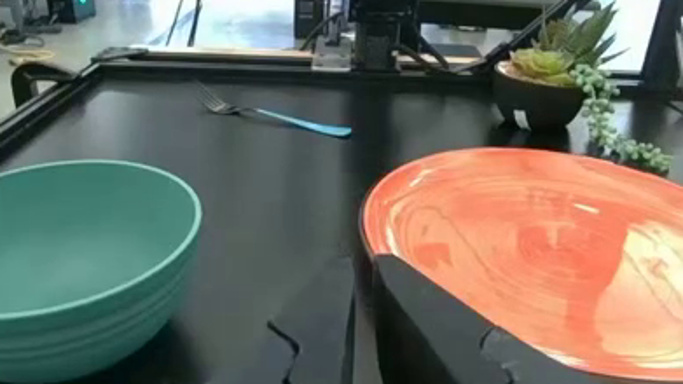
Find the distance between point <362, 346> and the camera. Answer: 29.9 centimetres from the camera.
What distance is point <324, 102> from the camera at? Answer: The camera is 66.5 centimetres from point <324, 102>.
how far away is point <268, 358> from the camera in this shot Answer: Looks like 6.6 centimetres.
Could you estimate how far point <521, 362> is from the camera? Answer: Roughly 6.6 centimetres.
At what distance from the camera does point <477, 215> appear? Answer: Maybe 42.0 centimetres.
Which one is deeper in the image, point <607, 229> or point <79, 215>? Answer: Point <607, 229>.
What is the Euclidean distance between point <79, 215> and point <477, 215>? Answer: 27.3 centimetres or so.
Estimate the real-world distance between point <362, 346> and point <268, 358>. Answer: Roughly 24.3 centimetres in a straight line.
